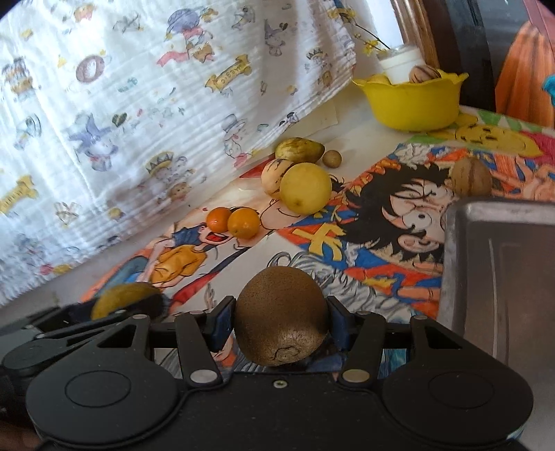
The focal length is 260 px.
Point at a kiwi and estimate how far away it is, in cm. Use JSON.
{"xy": [282, 309], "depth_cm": 11.4}
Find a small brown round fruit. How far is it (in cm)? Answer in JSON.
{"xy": [471, 176], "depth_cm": 19.5}
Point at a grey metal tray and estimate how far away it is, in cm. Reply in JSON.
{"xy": [498, 285], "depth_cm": 13.4}
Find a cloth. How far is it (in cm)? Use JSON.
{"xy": [131, 108], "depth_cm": 22.4}
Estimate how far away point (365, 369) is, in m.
0.059
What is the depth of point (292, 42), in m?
0.326
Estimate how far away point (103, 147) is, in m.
0.222
